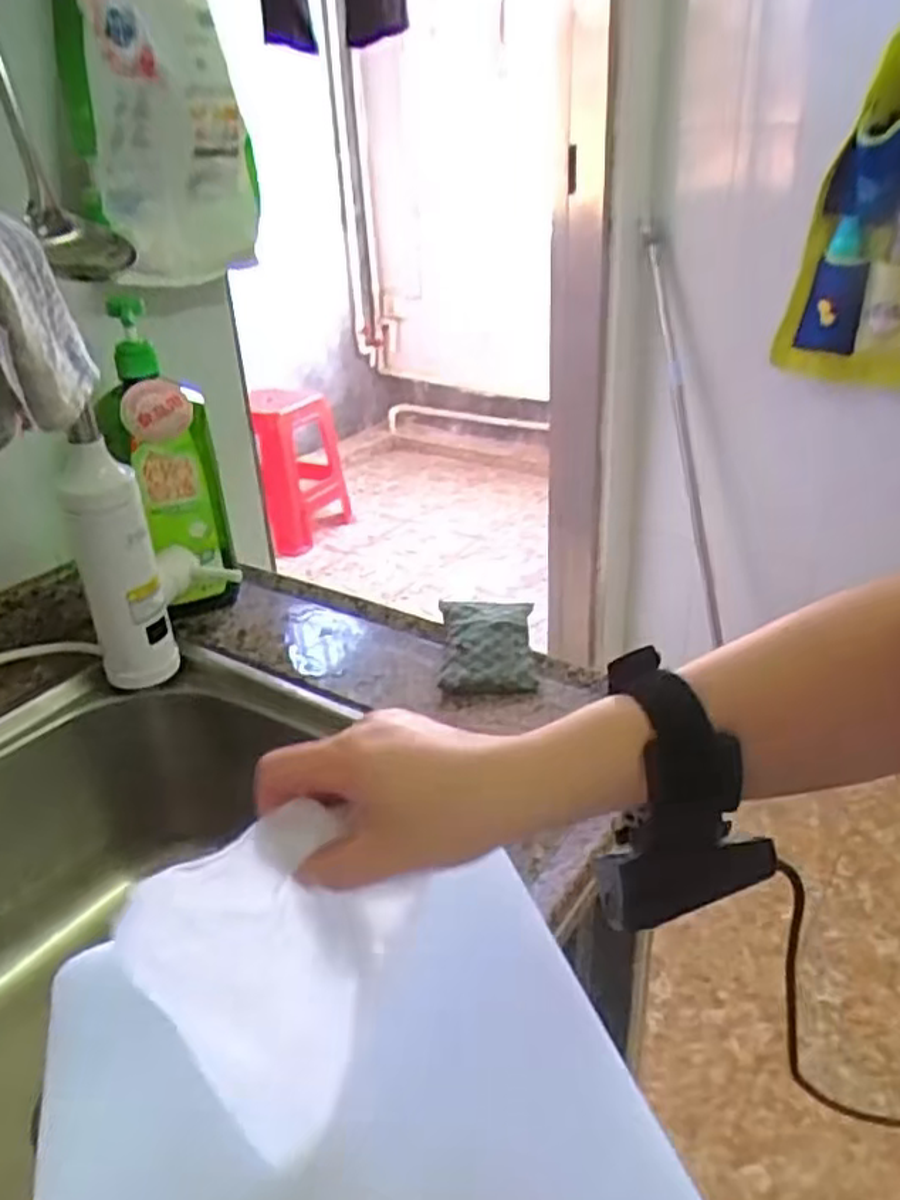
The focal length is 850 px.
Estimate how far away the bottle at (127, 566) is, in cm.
67.2
